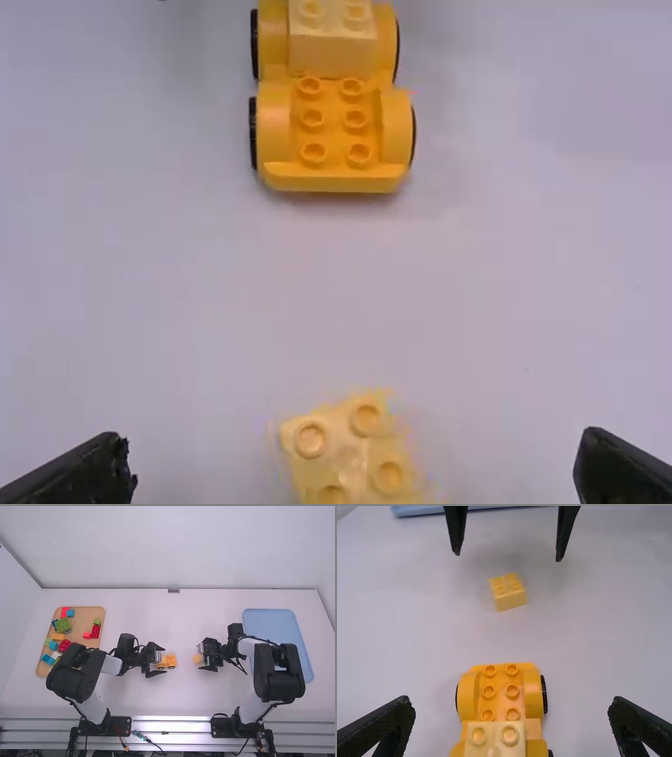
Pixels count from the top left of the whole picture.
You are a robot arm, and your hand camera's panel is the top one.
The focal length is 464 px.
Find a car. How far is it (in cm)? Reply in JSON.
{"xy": [330, 142], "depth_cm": 16.8}
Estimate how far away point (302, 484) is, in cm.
12.2
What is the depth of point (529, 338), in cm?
16.8
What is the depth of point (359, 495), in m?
0.123
